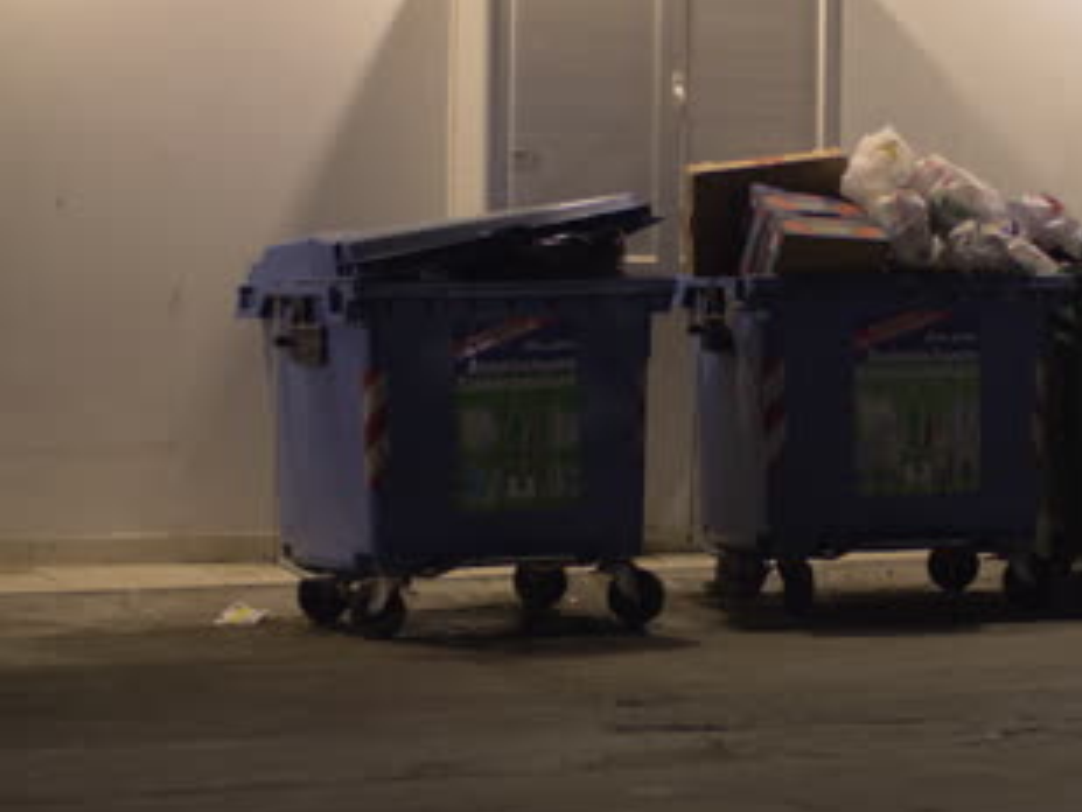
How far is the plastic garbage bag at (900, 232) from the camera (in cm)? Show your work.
Endpoints: (887, 192), (933, 264)
Actual span ≈ 34.1 cm
Span in pixels = sqrt((933 - 887)^2 + (264 - 192)^2) = 85 px
Focal length ≈ 2580 px
Depth = focal length * actual span / span in pixels = 2580 * 34.1 / 85 = 1035.0 cm
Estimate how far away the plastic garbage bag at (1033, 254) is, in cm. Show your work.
Endpoints: (1007, 239), (1054, 275)
Actual span ≈ 24.1 cm
Span in pixels = sqrt((1054 - 1007)^2 + (275 - 239)^2) = 59 px
Depth = focal length * actual span / span in pixels = 2580 * 24.1 / 59 = 1053.9 cm
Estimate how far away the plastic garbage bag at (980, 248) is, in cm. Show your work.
Endpoints: (944, 257), (1014, 257)
Actual span ≈ 28.3 cm
Span in pixels = 1014 - 944 = 70 px
Depth = focal length * actual span / span in pixels = 2580 * 28.3 / 70 = 1043.1 cm
